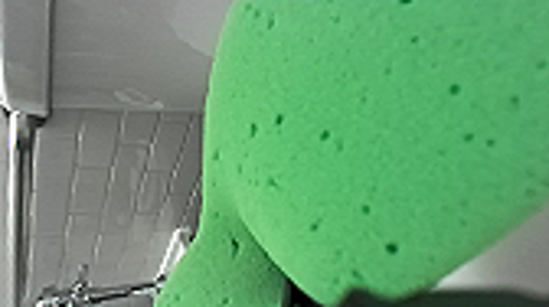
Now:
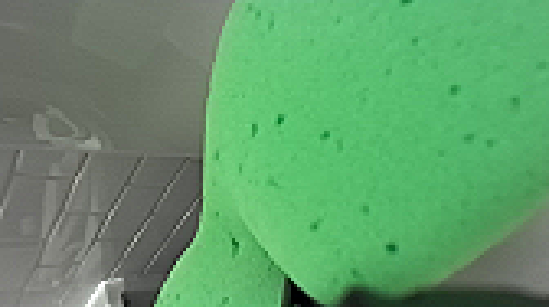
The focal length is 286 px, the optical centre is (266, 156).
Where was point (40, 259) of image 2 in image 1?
[137, 207]
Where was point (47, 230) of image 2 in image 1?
[139, 184]
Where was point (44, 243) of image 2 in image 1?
[138, 195]
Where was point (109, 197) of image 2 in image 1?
[172, 160]
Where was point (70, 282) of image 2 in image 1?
[155, 229]
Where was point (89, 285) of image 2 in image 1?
[168, 233]
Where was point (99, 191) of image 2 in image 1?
[166, 155]
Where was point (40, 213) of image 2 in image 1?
[135, 172]
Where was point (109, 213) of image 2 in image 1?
[174, 172]
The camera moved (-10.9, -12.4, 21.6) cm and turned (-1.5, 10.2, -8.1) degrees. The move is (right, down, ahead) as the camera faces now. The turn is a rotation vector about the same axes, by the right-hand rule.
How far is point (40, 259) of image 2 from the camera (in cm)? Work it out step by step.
Match in image 1: (137, 207)
Lens distortion: small
Without the rotation = (137, 207) rotated by (1.5, -10.2, 8.1) degrees = (64, 180)
Parallax in y = 180 - 259 = -79 px
Pixels from centre = 180 - 156 = 24 px
Depth = (focal length * move down - pixels from centre * move ahead) / parallax = (286 * (-12.4) - 24 * 21.6) / (-79) = (-3546.4 - 518.4) / (-79) = -4064.8 / (-79) = 51.5 cm
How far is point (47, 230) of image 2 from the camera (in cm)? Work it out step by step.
Match in image 1: (139, 184)
Lens distortion: small
Without the rotation = (139, 184) rotated by (1.5, -10.2, 8.1) degrees = (70, 155)
Parallax in y = 155 - 230 = -75 px
Pixels from centre = 155 - 156 = -1 px
Depth = (focal length * move down - pixels from centre * move ahead) / parallax = (286 * (-12.4) - (-1) * 21.6) / (-75) = (-3546.4 - (-21.6)) / (-75) = -3524.8 / (-75) = 47.0 cm
